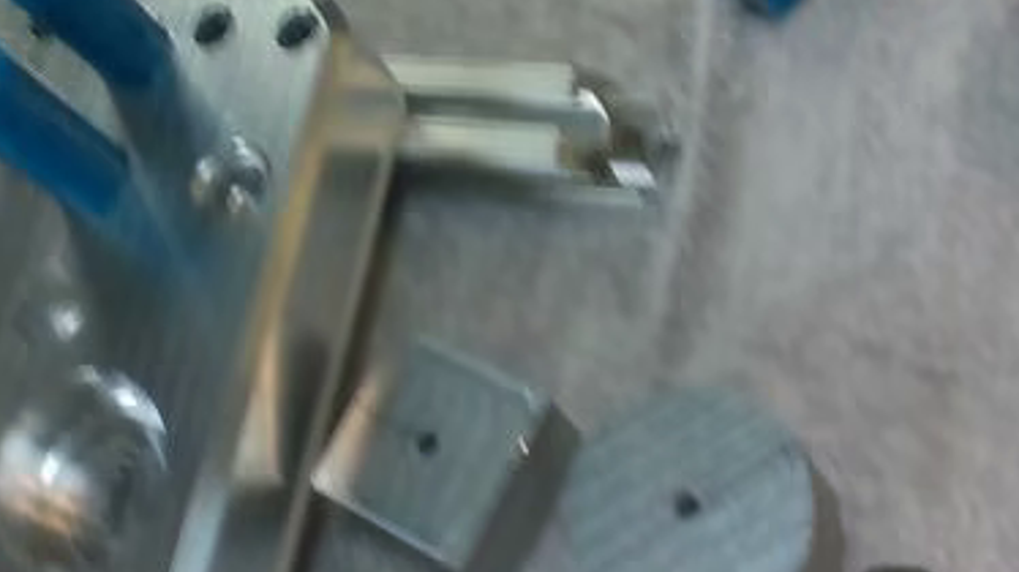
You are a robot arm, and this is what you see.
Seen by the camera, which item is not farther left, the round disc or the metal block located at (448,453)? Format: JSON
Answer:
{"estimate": "the round disc"}
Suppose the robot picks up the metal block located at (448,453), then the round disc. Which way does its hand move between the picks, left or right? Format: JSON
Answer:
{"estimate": "right"}
